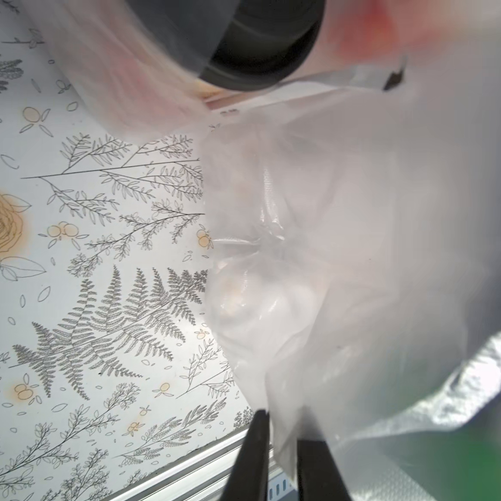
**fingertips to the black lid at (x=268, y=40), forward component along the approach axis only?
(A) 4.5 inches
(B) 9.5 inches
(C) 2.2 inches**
C

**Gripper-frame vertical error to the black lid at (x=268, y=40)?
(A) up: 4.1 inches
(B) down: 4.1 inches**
A

